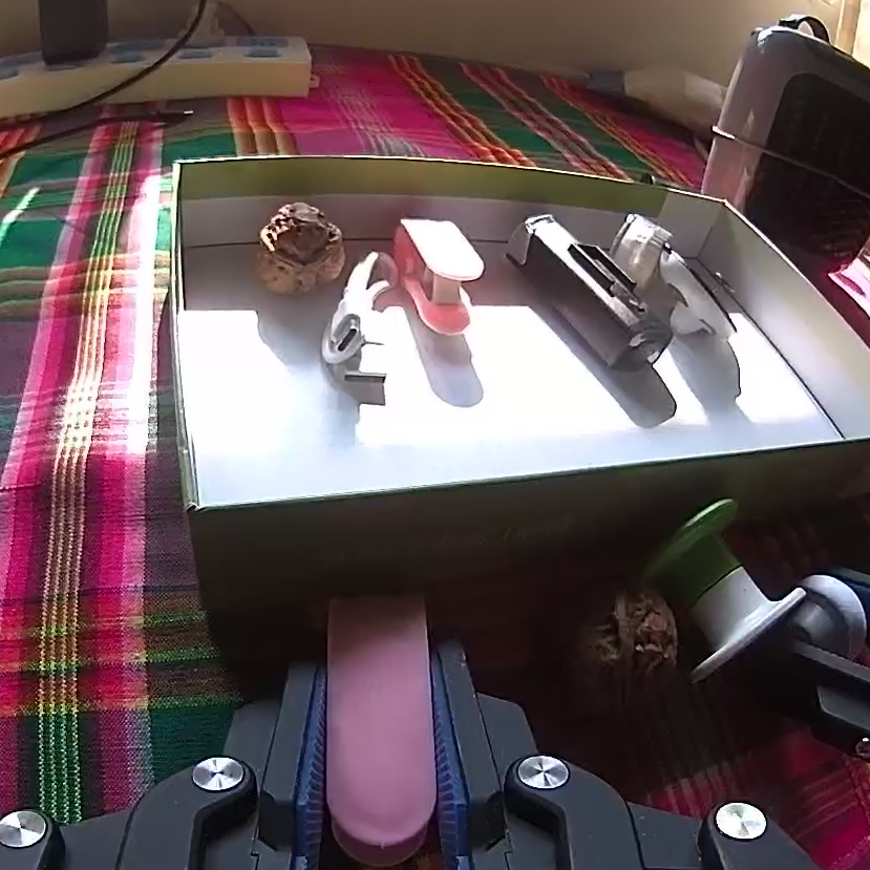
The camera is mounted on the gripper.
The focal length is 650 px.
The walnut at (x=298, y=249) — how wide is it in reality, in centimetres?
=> 3 centimetres
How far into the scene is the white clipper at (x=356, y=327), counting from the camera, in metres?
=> 0.18 metres
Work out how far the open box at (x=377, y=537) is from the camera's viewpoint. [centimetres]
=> 12 centimetres
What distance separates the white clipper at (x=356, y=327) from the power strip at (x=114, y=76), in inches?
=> 11 inches
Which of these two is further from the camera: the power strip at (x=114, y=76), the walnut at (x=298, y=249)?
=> the power strip
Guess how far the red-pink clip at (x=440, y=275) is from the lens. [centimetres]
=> 18 centimetres
